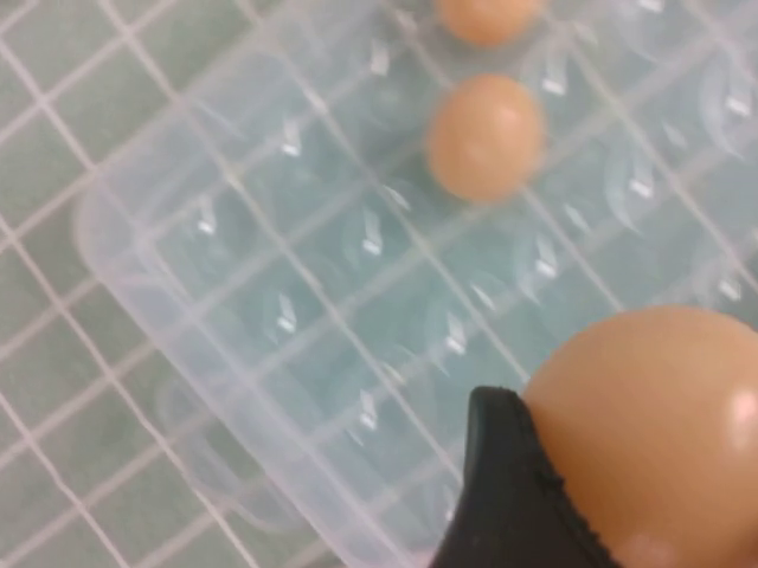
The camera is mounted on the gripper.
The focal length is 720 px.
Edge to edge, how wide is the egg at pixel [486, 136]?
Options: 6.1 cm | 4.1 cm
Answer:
4.1 cm
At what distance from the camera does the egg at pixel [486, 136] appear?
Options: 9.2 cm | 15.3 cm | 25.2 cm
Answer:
25.2 cm
